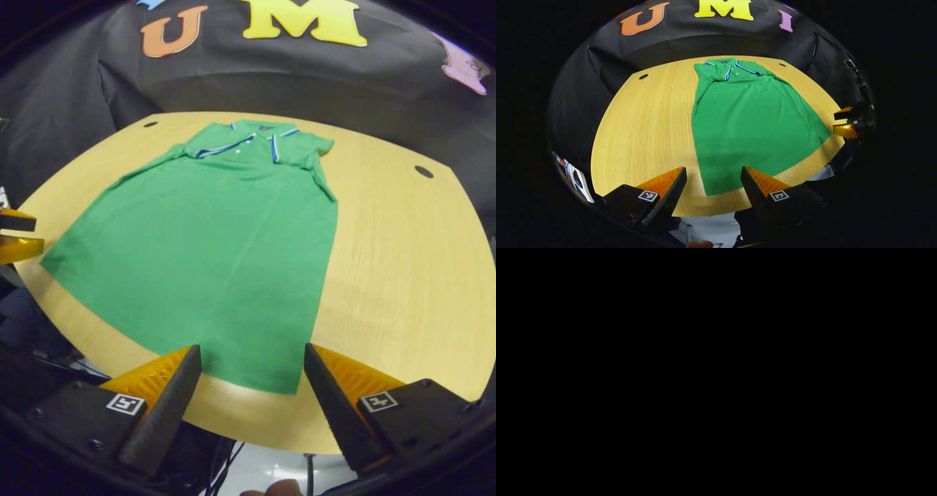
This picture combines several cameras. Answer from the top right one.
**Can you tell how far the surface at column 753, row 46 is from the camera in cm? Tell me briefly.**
About 49.0 centimetres.

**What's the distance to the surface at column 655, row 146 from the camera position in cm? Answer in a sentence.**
That's 21.0 centimetres.

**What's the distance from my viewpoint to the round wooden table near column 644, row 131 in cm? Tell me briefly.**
Somewhere near 23.3 centimetres.

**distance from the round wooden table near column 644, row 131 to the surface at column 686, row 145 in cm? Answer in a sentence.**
It comes to 12.5 centimetres.

